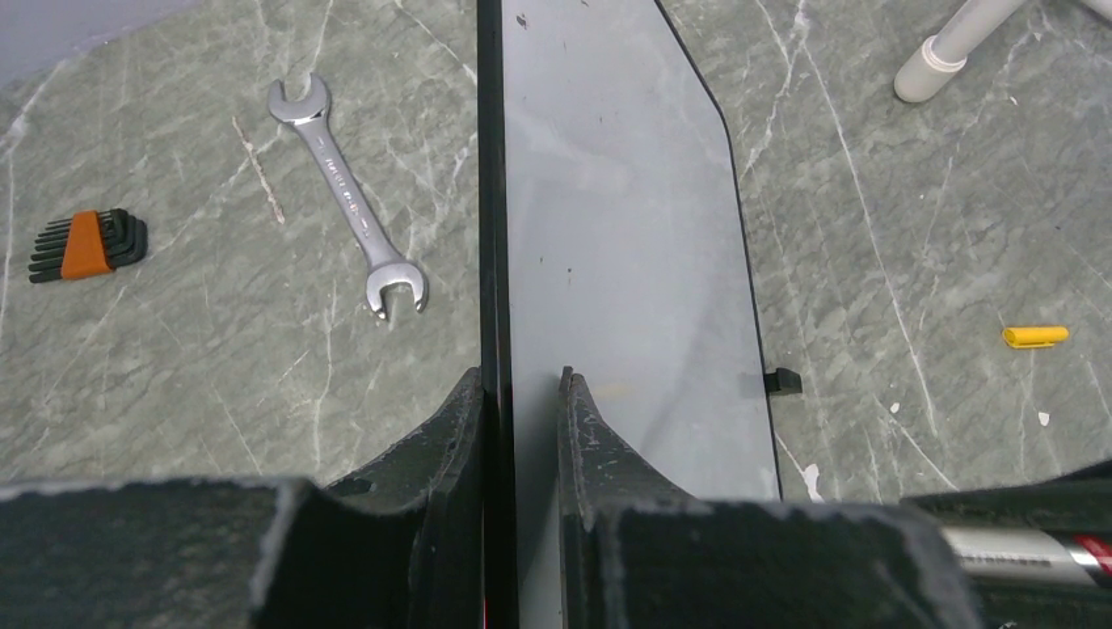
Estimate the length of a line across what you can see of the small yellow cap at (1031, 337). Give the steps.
Actual size ≈ 4.5 cm
Opposite edges: (1004, 339), (1069, 336)
Size in the image = √((1069 - 1004)² + (339 - 336)²) = 65 px
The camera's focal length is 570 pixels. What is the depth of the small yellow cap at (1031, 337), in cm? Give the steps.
Depth = focal length × actual size / size in the image = 570 × 4.5 / 65 = 39.5 cm
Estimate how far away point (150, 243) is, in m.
0.415
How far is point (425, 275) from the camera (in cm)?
41.2
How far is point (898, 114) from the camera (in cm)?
46.0
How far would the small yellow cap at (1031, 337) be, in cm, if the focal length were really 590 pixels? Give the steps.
Depth = focal length × actual size / size in the image = 590 × 4.5 / 65 = 40.8 cm
